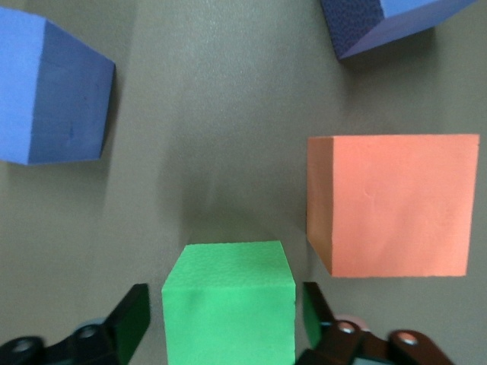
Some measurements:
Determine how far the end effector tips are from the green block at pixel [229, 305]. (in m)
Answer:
0.036
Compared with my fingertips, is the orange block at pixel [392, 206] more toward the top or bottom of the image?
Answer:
top
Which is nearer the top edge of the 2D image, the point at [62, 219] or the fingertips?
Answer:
the point at [62, 219]
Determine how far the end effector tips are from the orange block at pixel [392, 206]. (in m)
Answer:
0.097
